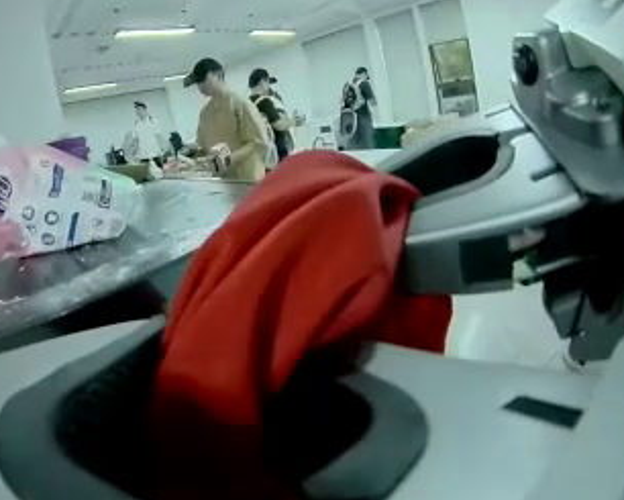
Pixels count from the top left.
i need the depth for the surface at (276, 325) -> About 9.6 cm.
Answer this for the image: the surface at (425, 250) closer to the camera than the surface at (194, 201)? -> Yes.
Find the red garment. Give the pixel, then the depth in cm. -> (262, 315), 9.3 cm
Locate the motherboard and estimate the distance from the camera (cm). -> No motherboard in view.
